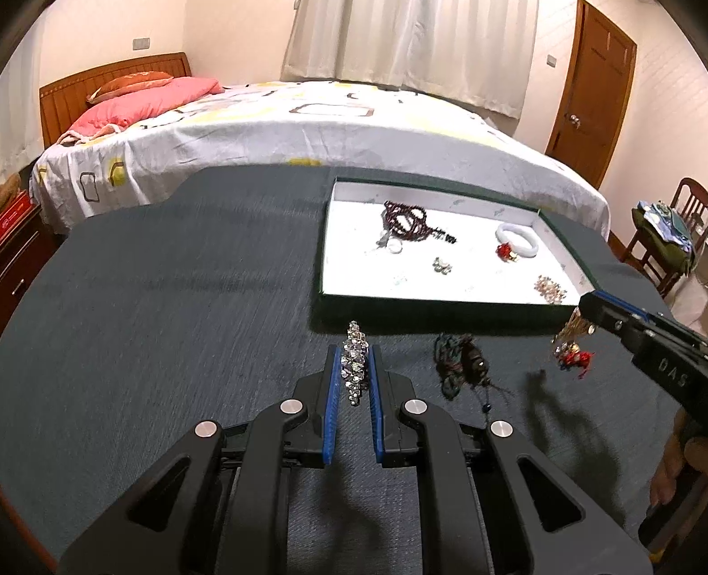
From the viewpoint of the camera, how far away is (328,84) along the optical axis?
4.358 feet

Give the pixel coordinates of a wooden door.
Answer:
(588, 86)

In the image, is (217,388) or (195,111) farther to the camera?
(195,111)

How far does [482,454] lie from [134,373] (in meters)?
0.229

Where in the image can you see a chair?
(652, 236)

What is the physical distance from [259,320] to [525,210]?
40.4 centimetres

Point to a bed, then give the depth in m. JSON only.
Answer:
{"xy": [283, 122], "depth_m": 0.486}

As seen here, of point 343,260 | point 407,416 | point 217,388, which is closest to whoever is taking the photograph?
point 407,416

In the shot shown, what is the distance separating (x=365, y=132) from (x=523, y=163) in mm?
356

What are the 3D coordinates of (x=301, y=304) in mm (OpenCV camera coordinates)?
(-44, 14, 226)

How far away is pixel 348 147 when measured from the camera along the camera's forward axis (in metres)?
0.502

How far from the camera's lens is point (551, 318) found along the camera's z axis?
0.714ft

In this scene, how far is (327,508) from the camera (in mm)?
121

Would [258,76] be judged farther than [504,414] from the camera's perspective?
Yes

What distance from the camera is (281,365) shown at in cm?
18.5

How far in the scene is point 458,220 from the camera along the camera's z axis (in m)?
0.355

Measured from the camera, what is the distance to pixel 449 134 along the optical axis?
1.590ft

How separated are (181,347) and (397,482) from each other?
0.182 metres

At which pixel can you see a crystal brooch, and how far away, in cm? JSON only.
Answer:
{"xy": [355, 362], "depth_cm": 12.2}

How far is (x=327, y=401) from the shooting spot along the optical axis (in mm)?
83

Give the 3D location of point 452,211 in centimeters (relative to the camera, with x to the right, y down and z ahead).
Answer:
(14.0, -10.8, 36.7)

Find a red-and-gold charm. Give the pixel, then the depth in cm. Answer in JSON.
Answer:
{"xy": [575, 358], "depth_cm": 19.7}
